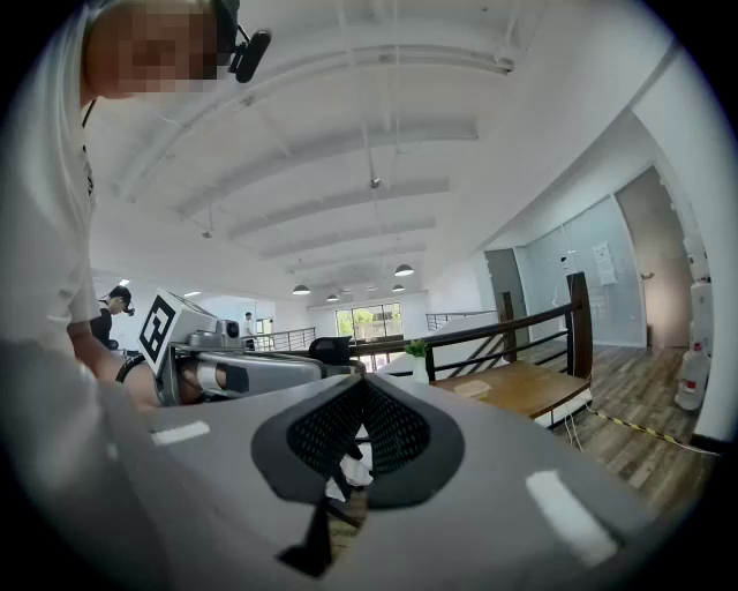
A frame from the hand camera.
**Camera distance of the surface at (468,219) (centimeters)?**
Roughly 304.1 centimeters.

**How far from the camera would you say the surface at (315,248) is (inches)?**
Roughly 204.0 inches.

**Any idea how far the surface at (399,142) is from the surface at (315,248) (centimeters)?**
Roughly 380.5 centimeters.

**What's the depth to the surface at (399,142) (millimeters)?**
Roughly 2090 millimeters.

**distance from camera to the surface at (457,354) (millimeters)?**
Roughly 2485 millimeters.

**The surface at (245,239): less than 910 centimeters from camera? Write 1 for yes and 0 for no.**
1

